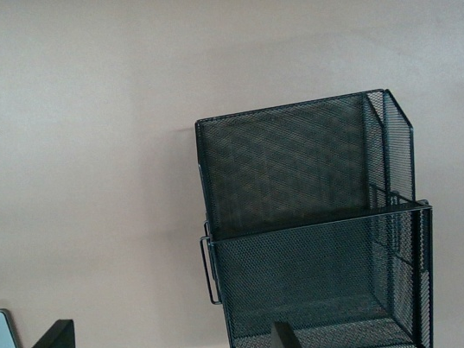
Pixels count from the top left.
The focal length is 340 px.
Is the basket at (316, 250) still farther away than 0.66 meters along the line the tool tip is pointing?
Nope.
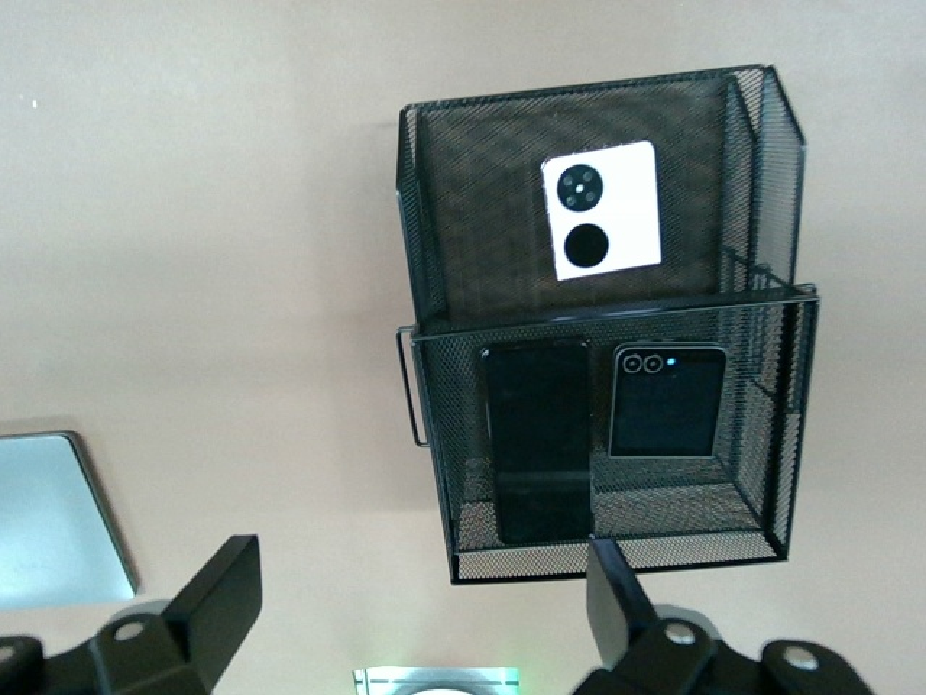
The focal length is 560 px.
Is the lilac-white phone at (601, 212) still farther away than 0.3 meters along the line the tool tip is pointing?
Nope.
